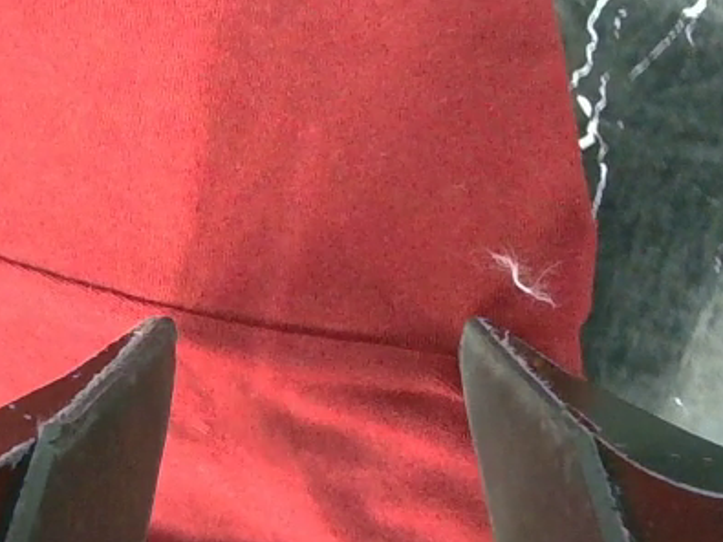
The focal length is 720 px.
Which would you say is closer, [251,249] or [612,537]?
[612,537]

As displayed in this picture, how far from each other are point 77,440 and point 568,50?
0.11m

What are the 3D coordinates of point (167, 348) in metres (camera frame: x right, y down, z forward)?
(-0.039, 0.016, 0.142)

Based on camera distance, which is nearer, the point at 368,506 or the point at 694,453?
the point at 694,453

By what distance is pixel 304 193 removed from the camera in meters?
0.15

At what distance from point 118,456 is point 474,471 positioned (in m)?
0.08

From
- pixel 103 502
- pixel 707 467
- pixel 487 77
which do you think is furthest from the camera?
pixel 487 77

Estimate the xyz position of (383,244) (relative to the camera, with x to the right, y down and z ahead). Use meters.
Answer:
(0.004, -0.006, 0.150)

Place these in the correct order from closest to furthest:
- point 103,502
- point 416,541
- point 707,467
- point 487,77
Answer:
point 707,467
point 103,502
point 487,77
point 416,541

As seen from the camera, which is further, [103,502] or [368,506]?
[368,506]

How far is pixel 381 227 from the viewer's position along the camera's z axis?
14.9 cm

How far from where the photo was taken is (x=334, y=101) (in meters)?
0.14

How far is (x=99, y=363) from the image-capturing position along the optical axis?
116 mm

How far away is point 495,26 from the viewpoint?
13.6 centimetres

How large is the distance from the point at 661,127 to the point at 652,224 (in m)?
0.02

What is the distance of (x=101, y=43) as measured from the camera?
15.1cm

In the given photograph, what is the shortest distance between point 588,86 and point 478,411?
2.56 inches

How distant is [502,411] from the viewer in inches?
4.72

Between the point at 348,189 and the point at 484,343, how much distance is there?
4.1 centimetres

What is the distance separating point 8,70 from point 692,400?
0.16m

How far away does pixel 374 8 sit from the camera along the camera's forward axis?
0.14 meters

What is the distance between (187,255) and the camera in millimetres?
157

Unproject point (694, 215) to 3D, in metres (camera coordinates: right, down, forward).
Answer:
(0.064, -0.011, 0.141)
